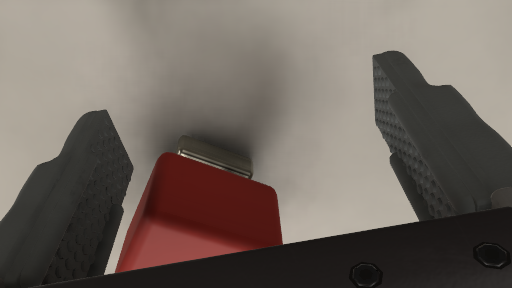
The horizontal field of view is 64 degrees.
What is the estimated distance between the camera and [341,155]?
0.706 feet

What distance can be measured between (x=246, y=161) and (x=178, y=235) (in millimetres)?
69

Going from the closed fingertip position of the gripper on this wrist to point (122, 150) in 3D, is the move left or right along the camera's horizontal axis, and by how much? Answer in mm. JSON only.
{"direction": "left", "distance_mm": 45}

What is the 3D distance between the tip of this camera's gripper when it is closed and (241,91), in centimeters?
4.2

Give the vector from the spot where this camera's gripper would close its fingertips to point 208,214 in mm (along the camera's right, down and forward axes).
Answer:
(-13, 37, 1)

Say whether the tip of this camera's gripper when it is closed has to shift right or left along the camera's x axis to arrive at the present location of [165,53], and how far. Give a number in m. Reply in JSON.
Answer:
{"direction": "left", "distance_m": 0.035}

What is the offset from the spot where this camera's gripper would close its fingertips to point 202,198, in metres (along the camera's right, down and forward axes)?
(-0.016, 0.032, 0.006)

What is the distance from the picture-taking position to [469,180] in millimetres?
85

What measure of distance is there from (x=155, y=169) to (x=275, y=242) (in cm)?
5.6

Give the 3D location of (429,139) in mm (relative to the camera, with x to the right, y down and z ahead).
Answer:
(41, -1, 99)

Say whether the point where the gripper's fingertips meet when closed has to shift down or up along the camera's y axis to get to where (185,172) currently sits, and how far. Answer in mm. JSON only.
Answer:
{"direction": "down", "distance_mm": 22}

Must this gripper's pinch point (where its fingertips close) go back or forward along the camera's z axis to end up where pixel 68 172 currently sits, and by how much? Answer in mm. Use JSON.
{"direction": "back", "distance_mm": 35}

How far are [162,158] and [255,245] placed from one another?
52 millimetres

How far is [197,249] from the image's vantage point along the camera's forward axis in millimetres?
151

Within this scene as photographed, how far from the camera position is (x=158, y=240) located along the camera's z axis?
14.8 centimetres

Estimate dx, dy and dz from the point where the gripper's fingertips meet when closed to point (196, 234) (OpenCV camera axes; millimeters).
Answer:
(-17, 43, -6)

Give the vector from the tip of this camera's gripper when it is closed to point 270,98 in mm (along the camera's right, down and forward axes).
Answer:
(11, -11, 42)

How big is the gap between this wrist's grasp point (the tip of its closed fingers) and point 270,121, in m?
0.050

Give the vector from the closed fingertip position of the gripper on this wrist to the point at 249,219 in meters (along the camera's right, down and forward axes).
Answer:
(0.002, 0.040, 0.009)

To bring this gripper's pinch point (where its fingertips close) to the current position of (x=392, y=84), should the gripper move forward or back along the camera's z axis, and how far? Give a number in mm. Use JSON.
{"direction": "back", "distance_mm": 30}
